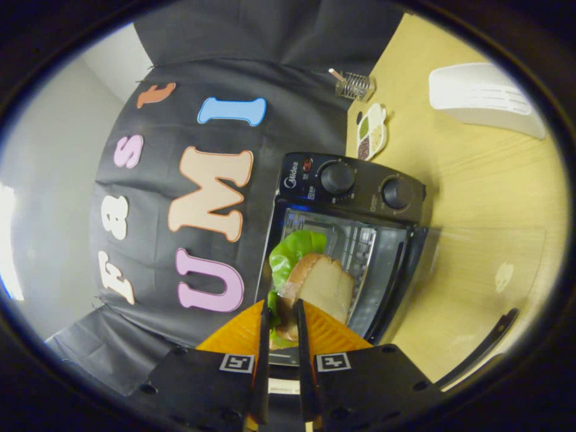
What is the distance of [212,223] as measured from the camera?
0.682m

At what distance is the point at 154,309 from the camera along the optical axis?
26.92 inches

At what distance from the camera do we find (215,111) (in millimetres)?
707

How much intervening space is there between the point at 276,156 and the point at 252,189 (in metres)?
0.166

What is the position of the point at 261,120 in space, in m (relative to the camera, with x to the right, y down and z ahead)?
(-0.105, -0.440, 0.702)

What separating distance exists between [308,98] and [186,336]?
4.476 ft

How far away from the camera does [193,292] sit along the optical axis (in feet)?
2.237

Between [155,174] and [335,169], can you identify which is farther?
[155,174]

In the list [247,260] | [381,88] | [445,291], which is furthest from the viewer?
[247,260]

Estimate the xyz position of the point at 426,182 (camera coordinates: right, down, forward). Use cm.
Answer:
(19.2, -5.5, 22.1)

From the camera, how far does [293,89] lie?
70.8 centimetres

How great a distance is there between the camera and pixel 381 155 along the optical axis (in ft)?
1.273

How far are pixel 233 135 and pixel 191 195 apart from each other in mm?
317

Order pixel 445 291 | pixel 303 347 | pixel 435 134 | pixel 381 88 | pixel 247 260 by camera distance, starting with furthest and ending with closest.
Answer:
pixel 247 260, pixel 381 88, pixel 435 134, pixel 445 291, pixel 303 347

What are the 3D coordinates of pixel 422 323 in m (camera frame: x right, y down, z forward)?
(0.152, 0.135, 0.149)

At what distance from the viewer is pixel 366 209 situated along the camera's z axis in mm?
177

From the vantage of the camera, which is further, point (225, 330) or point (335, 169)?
point (335, 169)

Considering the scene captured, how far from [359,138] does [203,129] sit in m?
0.616

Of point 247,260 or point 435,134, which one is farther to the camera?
point 247,260

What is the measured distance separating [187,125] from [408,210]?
2.972 ft

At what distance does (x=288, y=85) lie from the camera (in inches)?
27.93

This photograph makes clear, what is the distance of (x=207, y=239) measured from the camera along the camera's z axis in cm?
68.5

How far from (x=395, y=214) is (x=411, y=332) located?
0.165 m
